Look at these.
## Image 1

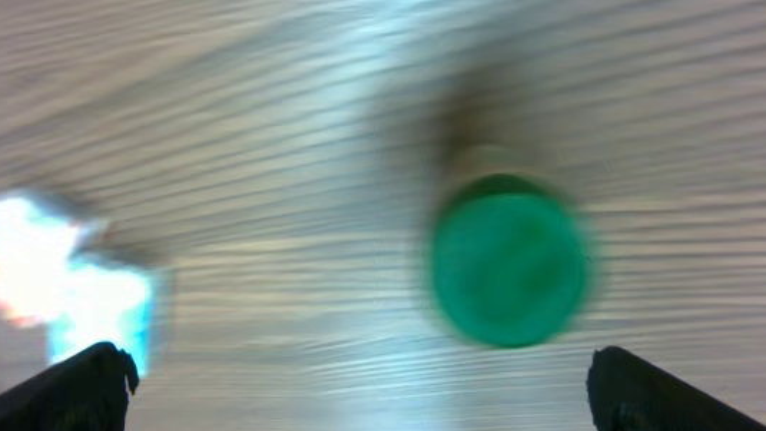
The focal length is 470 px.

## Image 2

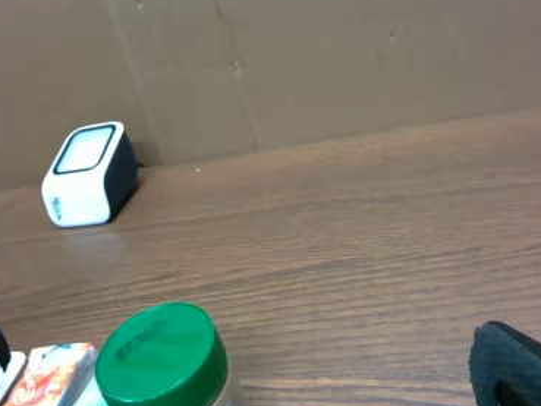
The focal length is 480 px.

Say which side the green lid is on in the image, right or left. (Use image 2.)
Left
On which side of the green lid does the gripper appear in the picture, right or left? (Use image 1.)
Left
